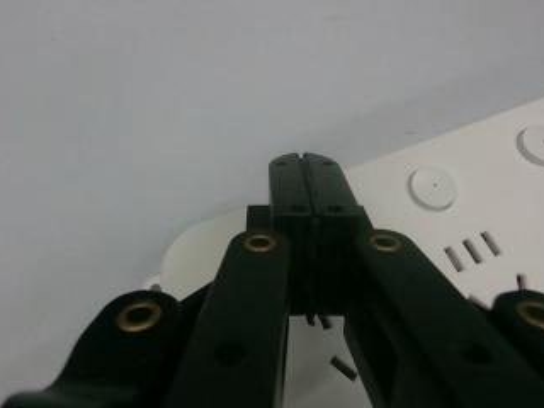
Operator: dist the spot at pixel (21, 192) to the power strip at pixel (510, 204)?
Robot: 7.4 inches.
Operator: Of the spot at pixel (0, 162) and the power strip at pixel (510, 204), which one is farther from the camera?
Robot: The spot at pixel (0, 162).
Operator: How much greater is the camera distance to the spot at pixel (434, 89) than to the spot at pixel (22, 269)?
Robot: 1.3 inches.
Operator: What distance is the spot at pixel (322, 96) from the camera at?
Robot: 7.0 inches.
